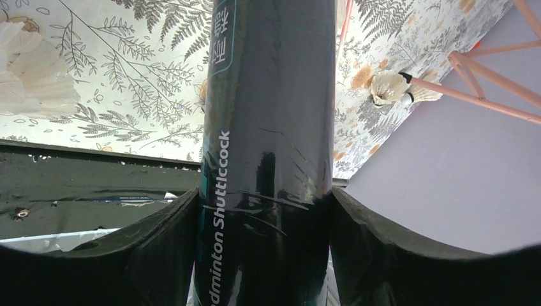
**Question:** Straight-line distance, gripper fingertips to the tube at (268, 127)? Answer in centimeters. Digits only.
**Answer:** 5.0

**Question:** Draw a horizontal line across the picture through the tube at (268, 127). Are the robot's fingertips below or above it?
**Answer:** below

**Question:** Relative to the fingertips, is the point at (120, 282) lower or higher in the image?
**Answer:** lower

